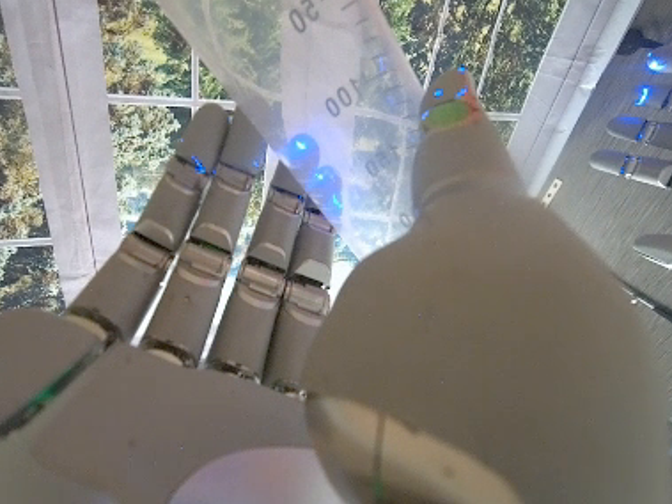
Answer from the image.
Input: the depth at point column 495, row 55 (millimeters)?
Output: Somewhere near 769 millimeters.
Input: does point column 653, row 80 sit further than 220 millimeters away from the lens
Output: Yes.
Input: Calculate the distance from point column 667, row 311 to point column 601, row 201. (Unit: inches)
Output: approx 18 inches
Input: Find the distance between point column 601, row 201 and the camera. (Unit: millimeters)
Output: Approximately 1830 millimeters.
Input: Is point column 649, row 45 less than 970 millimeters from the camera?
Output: No.
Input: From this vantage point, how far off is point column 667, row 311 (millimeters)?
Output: The depth is 1660 millimeters.
